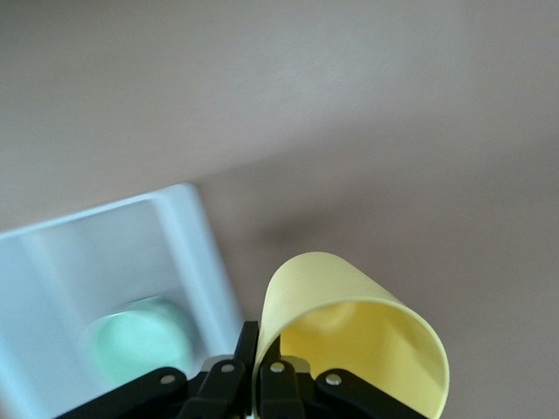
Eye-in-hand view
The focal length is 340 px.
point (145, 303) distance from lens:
0.422 metres
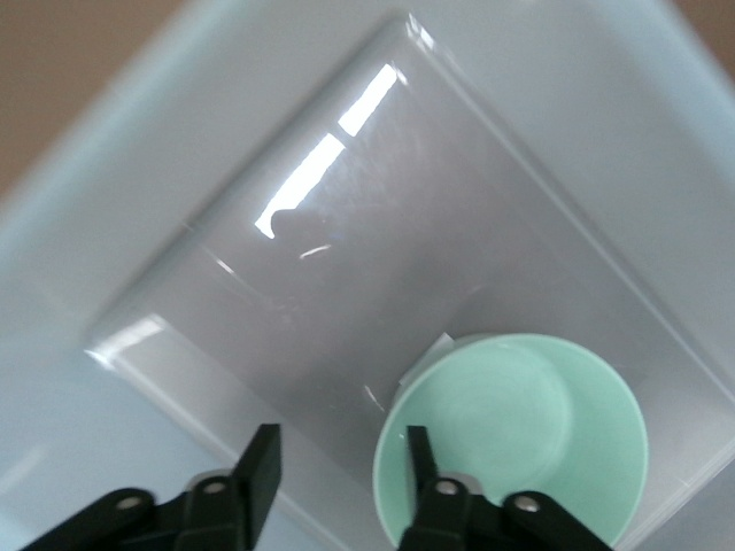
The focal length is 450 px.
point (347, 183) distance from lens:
0.209 metres
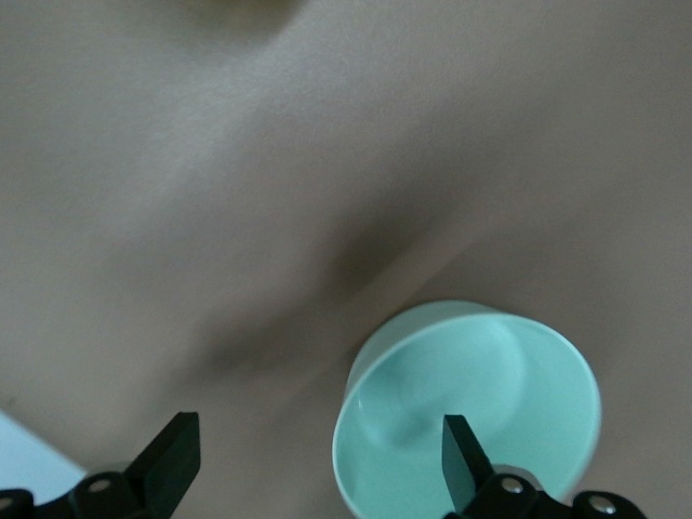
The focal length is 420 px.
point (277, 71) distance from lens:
0.167 metres
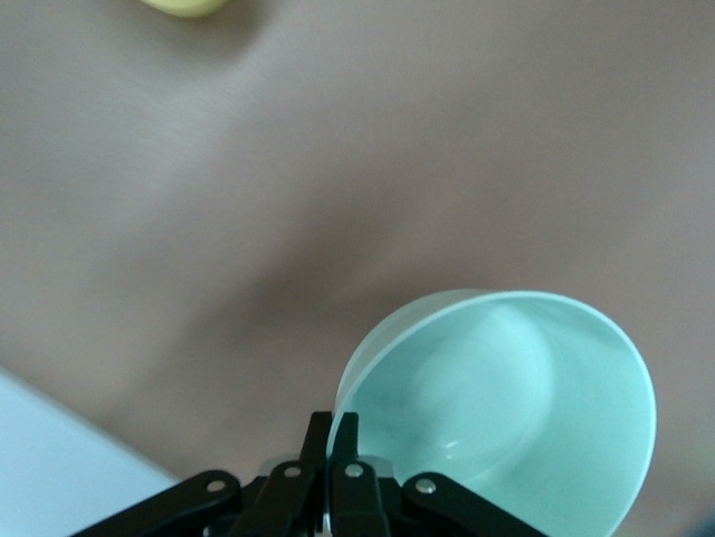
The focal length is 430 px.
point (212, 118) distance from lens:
0.218 metres
